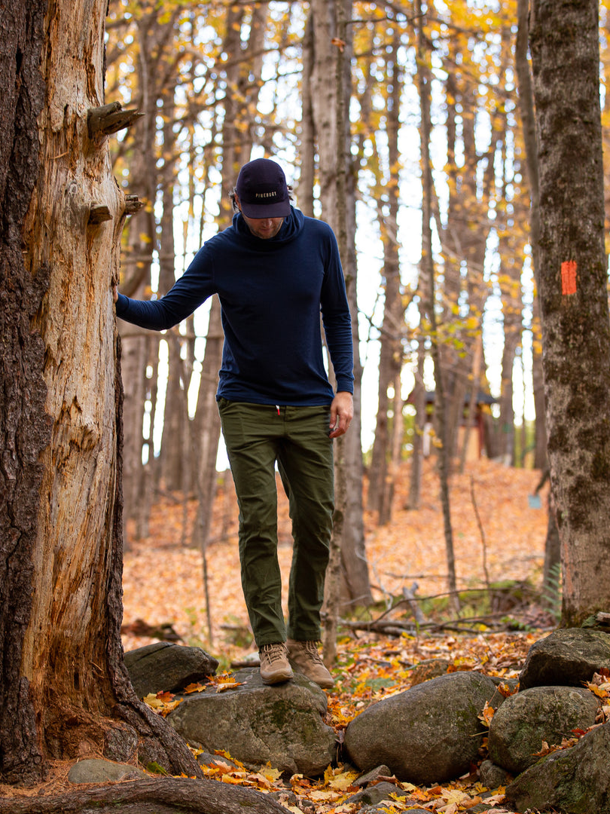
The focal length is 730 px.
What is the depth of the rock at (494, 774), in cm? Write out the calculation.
Opposite edges: (479, 766), (506, 784)
Real span ≈ 13.8 cm
Span in the image = sqrt((506 - 479)^2 + (784 - 766)^2) = 32 px
Distance = focal length * real span / span in the image = 730 * 13.8 / 32 = 314.8 cm
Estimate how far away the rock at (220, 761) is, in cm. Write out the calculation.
Opposite edges: (196, 758), (234, 763)
Real span ≈ 17.6 cm
Span in the image = sqrt((234 - 196)^2 + (763 - 758)^2) = 38 px
Distance = focal length * real span / span in the image = 730 * 17.6 / 38 = 338.1 cm
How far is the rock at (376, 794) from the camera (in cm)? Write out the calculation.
Opposite edges: (344, 802), (398, 787)
Real span ≈ 24.3 cm
Span in the image = sqrt((398 - 344)^2 + (802 - 787)^2) = 56 px
Distance = focal length * real span / span in the image = 730 * 24.3 / 56 = 316.8 cm
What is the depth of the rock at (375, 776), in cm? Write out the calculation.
Opposite edges: (354, 785), (390, 769)
Real span ≈ 18.1 cm
Span in the image = sqrt((390 - 354)^2 + (785 - 769)^2) = 39 px
Distance = focal length * real span / span in the image = 730 * 18.1 / 39 = 338.8 cm
